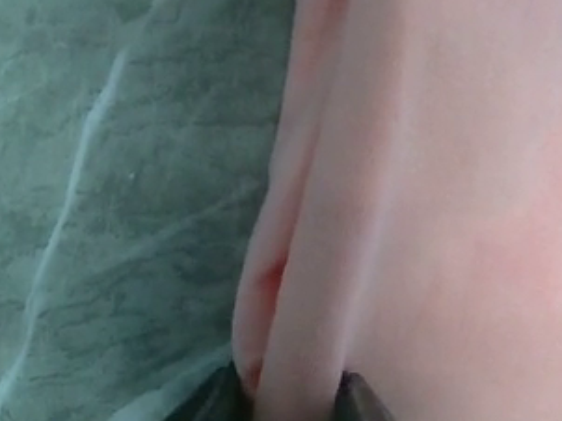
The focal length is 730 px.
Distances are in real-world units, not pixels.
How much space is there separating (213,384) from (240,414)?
1.2cm

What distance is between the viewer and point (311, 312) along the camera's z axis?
0.137m

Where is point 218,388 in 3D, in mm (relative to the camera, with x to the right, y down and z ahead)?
(-11, 32, 131)

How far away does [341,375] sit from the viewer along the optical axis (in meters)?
0.145

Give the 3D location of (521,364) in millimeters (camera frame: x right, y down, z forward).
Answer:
(54, 34, 158)

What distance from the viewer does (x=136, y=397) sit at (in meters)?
0.149

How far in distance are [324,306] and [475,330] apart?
3.8 centimetres

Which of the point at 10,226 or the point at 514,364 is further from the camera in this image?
the point at 514,364

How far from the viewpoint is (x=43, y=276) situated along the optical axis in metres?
0.136

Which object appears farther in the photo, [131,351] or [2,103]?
[131,351]

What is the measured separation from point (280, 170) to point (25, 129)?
45 mm

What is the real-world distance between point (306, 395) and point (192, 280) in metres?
0.032

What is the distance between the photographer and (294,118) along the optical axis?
0.453ft

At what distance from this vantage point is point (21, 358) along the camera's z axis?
0.139 meters

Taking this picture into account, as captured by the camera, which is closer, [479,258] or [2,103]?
[2,103]

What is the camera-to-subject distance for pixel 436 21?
0.132 m

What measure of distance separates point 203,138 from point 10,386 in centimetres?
6.0

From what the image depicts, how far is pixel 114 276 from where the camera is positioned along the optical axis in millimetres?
140

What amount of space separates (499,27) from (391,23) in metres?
0.022

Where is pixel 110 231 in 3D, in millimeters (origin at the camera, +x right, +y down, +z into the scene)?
(-31, 4, 137)

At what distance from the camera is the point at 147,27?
12.9cm
